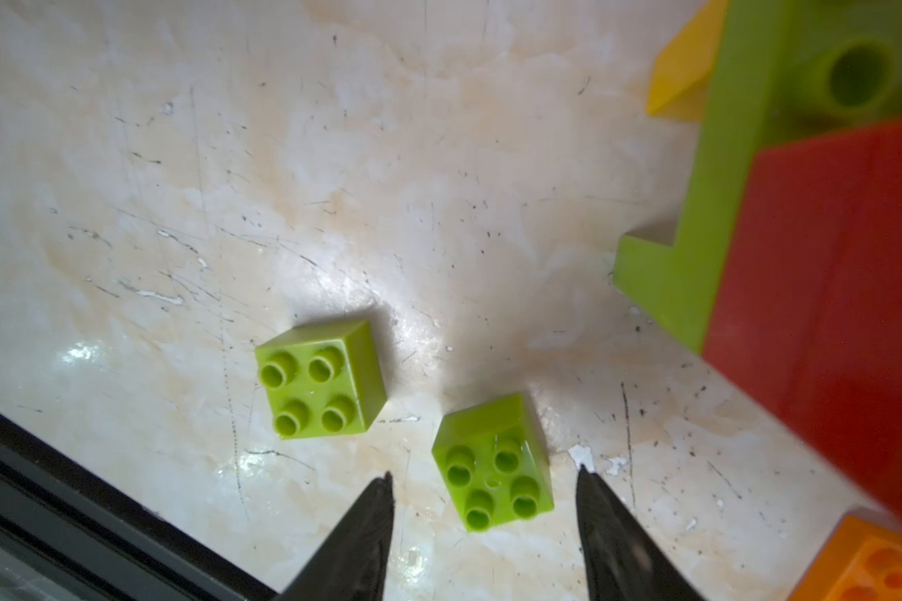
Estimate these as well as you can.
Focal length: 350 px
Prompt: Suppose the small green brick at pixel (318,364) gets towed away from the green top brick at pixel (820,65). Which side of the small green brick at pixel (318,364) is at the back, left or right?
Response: right

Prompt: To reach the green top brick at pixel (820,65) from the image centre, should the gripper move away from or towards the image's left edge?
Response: away from

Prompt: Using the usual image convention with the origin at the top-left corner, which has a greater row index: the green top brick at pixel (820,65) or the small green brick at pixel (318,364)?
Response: the small green brick

